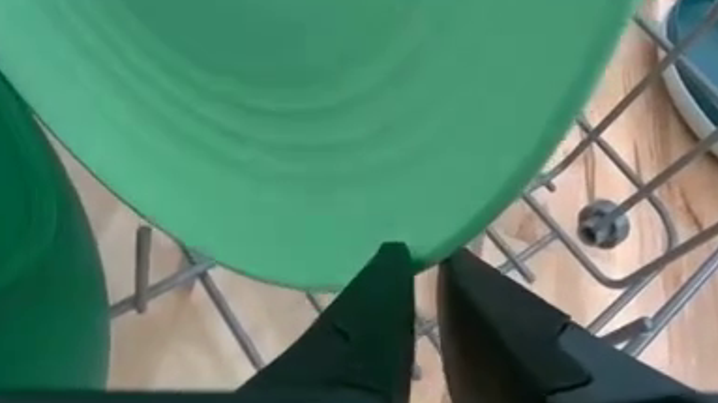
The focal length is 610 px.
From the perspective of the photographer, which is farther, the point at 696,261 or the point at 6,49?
the point at 696,261

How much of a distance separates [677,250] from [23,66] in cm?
28.6

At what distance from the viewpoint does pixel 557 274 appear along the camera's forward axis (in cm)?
34.2

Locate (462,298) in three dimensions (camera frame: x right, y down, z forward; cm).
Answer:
(1.5, 1.4, 8.7)

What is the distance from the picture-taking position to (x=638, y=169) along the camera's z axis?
40.5 cm

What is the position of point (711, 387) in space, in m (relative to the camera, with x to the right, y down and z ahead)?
(0.198, 0.104, 0.341)

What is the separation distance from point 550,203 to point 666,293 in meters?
0.09

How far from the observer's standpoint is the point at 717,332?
0.36m

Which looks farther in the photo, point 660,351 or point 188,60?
point 660,351

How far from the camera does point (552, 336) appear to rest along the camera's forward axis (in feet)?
0.23

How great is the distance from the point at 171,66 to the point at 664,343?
31.0 centimetres

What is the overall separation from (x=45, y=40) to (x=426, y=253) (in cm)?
13.3

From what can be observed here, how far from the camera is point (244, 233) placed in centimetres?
15.4

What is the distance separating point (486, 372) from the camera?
0.252ft

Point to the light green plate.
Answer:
[270, 32]

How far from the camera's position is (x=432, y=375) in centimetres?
29.1

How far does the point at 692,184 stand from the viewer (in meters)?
0.42

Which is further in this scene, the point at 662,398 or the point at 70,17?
the point at 70,17
